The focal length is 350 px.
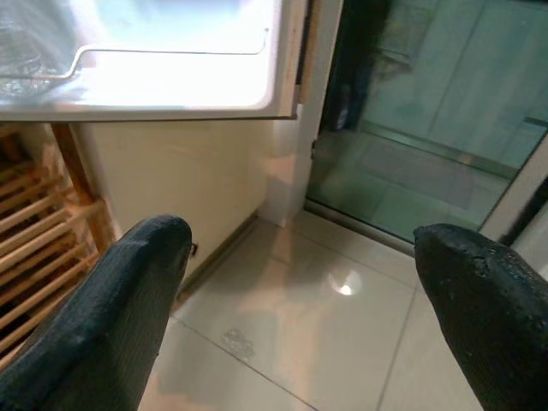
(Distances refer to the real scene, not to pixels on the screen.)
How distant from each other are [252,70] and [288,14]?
0.05 metres

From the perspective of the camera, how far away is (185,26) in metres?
0.29

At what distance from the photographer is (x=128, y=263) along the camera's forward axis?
0.226 ft

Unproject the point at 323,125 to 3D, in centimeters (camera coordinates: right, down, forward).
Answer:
(15.7, -24.5, 110.8)

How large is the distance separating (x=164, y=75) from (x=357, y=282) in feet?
2.71

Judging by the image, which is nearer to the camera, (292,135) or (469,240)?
(469,240)

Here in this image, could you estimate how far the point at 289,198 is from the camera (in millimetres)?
1115

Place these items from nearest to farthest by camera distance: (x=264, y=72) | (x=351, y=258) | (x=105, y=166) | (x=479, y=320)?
(x=479, y=320)
(x=264, y=72)
(x=105, y=166)
(x=351, y=258)

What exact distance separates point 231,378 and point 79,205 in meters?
0.52

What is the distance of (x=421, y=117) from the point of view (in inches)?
37.85

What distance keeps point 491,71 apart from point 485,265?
0.95m

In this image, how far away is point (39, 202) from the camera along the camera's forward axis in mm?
545

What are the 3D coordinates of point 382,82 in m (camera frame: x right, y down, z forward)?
(0.300, -0.330, 0.955)

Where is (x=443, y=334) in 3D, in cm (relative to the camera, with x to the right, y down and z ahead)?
(4.2, 3.3, 8.6)

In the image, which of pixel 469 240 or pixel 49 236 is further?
pixel 49 236

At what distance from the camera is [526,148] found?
85.4 centimetres

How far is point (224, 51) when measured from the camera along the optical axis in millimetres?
304

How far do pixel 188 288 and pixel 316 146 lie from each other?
606 mm

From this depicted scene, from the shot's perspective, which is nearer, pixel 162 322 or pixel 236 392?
pixel 162 322

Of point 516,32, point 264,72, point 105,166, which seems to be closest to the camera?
point 264,72

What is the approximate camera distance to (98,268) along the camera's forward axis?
68mm

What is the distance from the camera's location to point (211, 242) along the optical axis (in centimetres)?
92.9

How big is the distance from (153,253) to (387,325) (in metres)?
0.94
